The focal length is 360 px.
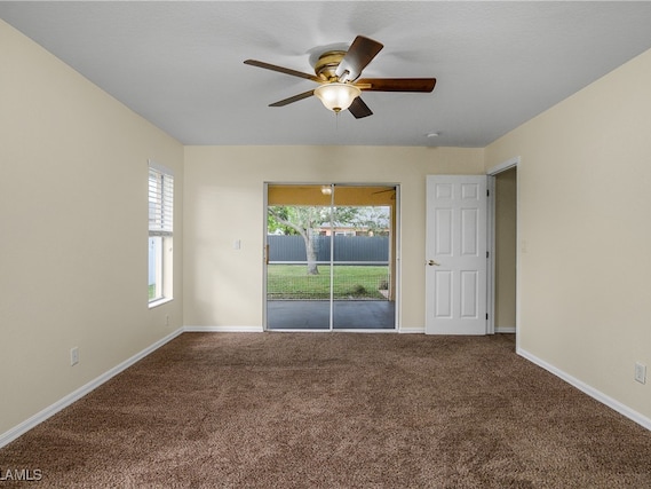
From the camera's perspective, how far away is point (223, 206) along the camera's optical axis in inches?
186

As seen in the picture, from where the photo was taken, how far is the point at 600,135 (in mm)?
2716

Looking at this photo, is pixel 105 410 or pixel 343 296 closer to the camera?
pixel 105 410

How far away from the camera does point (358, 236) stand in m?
4.84

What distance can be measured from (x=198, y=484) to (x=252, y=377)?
1.40 meters

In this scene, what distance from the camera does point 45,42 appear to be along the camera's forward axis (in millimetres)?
2304

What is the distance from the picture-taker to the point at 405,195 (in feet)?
15.5

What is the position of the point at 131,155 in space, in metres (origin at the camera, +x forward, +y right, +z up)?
(3.48, -1.88, 0.87)

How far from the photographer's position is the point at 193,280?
4.73 metres

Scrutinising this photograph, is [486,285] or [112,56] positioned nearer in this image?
[112,56]

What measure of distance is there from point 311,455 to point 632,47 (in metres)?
3.19

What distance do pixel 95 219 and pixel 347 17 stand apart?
8.03ft

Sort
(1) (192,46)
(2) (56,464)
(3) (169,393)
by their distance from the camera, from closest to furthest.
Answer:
(2) (56,464) → (1) (192,46) → (3) (169,393)

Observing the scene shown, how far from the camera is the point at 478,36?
2163mm

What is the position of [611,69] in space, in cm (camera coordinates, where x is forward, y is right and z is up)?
(255, 206, 126)

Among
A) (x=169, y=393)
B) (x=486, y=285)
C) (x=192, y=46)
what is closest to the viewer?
(x=192, y=46)

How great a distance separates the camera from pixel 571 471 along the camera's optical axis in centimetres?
187

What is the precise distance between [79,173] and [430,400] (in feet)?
10.4

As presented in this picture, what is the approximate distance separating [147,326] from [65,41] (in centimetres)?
264

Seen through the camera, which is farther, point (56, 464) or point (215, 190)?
point (215, 190)

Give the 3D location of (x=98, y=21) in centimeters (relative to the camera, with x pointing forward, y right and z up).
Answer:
(206, -130, 128)

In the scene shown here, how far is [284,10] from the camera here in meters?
1.96

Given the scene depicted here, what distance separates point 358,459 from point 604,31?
2.86 metres
